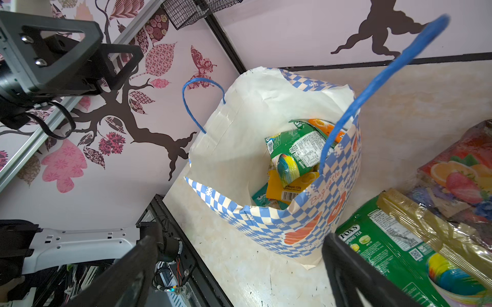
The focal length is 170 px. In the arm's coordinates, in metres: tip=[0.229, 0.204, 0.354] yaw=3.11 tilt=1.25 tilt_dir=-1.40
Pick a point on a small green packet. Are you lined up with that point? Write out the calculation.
Small green packet: at (294, 146)
Where the gripper would land, going straight down: (339, 293)
Gap right in the picture ~ 0.009 m (as if seen from straight overhead; perspective puts the point's pixel left of the landing spot)
Gap up in the picture ~ 0.226 m
Picture right, in the arm's axes = (cos(yaw), sin(yaw)) = (cos(3.11), sin(3.11)) = (-1.000, 0.032)
Picture up, in the arm's axes = (-sin(yaw), cos(yaw)) = (-0.032, -1.000)
Move = gap right * picture right + gap up * picture up = 0.009 * (-1.000, 0.032) + 0.226 * (-0.032, -1.000) = (-0.016, -0.226) m
New position = tip + move = (0.229, 0.204) + (-0.016, -0.226) = (0.213, -0.022) m
Distance to move = sqrt((-0.016)**2 + (-0.226)**2) = 0.227 m
Lined up (within 0.02 m)? 0.227 >= 0.02, so no
